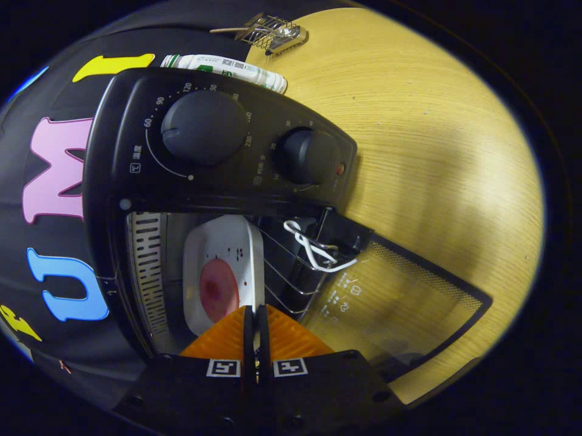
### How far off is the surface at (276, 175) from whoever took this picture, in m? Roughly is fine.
0.11 m

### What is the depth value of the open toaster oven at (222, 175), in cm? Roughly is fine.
9 cm

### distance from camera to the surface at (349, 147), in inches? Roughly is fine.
6 in

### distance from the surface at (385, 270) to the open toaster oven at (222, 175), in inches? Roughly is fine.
6 in

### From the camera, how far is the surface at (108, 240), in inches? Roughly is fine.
2 in

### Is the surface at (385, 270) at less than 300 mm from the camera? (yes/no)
yes

